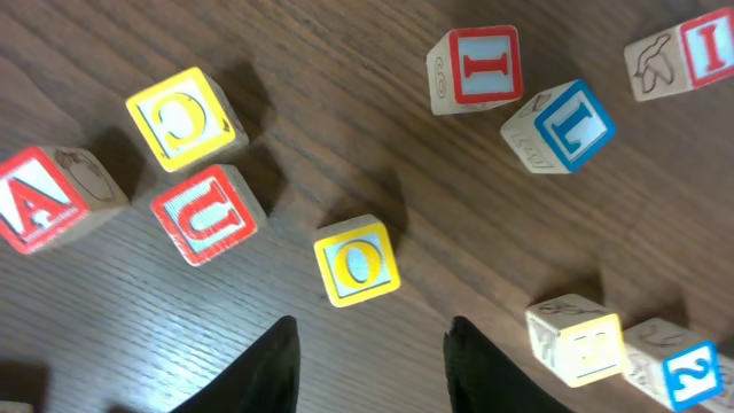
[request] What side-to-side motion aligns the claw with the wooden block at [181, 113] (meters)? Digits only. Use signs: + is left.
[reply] +0.07
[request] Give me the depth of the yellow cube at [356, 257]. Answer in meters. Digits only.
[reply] 0.15
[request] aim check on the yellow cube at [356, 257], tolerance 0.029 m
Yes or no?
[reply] Yes.
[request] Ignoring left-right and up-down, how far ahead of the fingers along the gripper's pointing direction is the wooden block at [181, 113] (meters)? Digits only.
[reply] 0.07
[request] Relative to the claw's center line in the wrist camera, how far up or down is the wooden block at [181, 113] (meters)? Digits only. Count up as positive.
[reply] +0.04
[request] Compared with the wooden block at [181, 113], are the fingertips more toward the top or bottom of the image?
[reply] Bottom.
